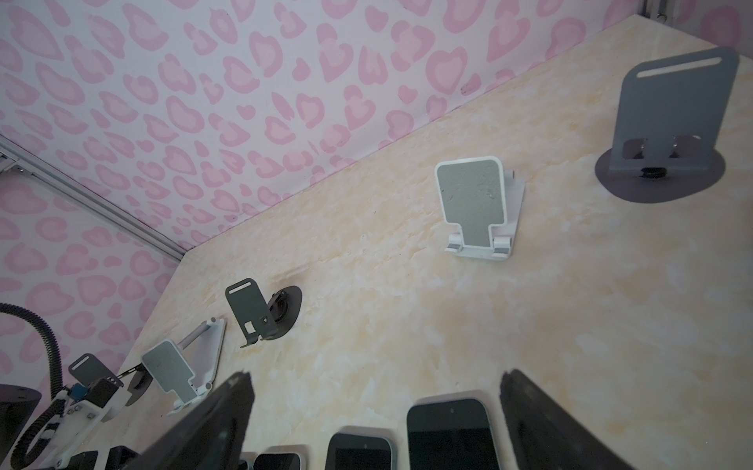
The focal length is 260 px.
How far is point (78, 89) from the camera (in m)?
0.515
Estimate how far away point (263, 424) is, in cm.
32.0
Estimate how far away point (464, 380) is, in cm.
23.8
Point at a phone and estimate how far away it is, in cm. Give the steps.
Position in the image: (451, 443)
Opposite edges: (408, 439), (491, 433)
Size in pixels = √((491 − 408)² + (439 − 433)²) = 83 px
True size ≈ 6.8 cm
Distance from the camera = focal length × true size ÷ size in pixels = 260 × 6.8 ÷ 83 = 21.3 cm
